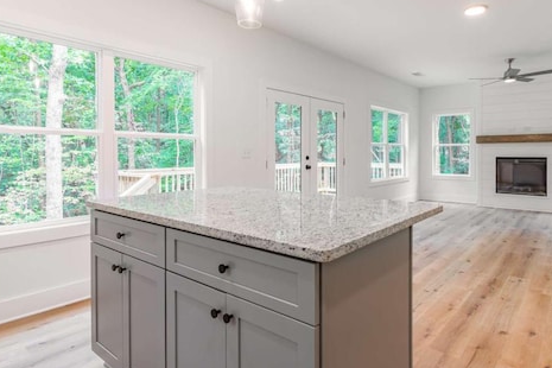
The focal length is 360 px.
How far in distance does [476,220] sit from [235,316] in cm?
583

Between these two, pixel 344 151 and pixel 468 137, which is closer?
pixel 344 151

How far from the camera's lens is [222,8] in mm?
3819

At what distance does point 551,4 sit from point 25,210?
204 inches

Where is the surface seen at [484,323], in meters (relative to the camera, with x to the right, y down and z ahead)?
(1.43, 0.95, 2.35)

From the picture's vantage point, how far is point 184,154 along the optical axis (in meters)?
3.79

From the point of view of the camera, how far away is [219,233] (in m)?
1.20

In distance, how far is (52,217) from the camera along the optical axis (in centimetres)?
304

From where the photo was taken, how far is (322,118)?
5.41 metres

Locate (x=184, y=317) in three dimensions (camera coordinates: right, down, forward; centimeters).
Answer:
(-34, 50, 143)

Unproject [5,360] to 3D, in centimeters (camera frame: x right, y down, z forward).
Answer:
(-151, 98, 226)

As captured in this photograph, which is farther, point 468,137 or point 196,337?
point 468,137

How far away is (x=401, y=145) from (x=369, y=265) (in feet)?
23.2

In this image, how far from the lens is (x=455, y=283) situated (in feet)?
10.1

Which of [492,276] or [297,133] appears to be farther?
[297,133]

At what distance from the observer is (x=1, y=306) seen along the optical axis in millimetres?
2731

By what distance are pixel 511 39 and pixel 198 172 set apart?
4.51 metres

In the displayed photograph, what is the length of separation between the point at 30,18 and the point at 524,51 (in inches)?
241

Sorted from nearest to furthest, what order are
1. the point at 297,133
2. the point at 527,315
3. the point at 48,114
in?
1. the point at 527,315
2. the point at 48,114
3. the point at 297,133

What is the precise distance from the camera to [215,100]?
391cm

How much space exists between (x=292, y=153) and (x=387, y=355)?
381 centimetres

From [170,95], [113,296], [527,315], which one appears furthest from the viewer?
[170,95]

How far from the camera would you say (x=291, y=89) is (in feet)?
15.8
